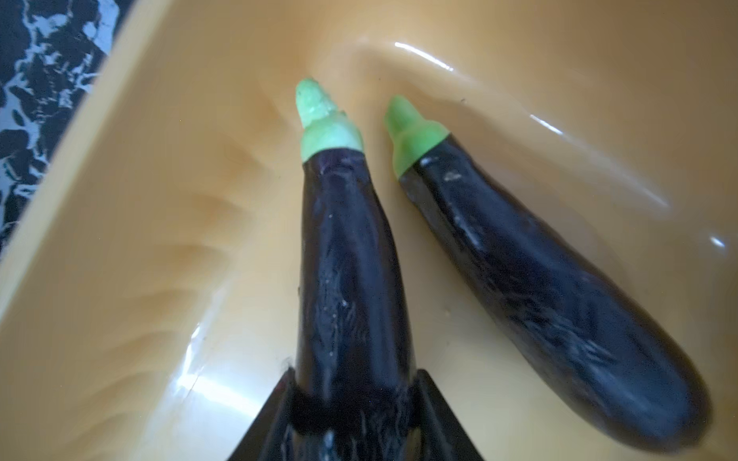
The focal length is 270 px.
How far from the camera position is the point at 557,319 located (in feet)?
0.302

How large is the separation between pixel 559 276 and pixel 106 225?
0.466ft

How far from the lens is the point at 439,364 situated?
4.95 inches

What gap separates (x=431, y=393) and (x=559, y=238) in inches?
2.80

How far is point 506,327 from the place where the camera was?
0.345ft

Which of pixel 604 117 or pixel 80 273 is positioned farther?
pixel 604 117

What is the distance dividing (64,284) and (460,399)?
5.95 inches

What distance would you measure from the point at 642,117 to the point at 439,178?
0.290 ft

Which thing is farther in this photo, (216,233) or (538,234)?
(216,233)

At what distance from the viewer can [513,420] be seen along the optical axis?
12.6 cm

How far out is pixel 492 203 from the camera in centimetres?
10.1

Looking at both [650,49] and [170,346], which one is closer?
[650,49]

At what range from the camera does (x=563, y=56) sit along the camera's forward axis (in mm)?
112

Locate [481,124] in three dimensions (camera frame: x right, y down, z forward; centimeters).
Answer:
(5.1, -4.5, 12.4)

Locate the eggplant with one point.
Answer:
(347,260)

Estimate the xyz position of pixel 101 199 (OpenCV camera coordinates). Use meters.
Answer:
(-0.070, -0.008, 0.066)

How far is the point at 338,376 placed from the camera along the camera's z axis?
2.60 inches

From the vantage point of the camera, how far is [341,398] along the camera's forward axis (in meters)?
0.065
